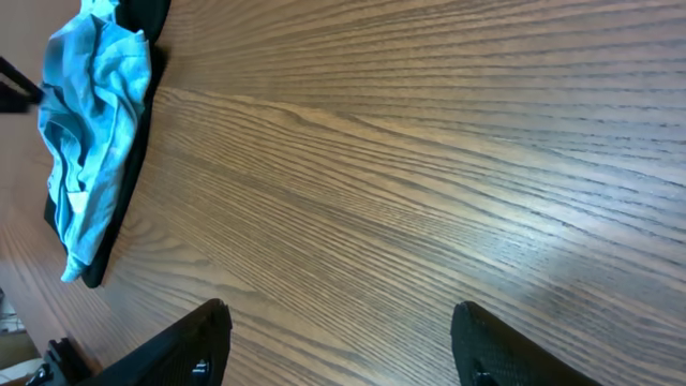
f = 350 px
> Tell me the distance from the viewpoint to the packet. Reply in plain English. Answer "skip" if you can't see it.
skip
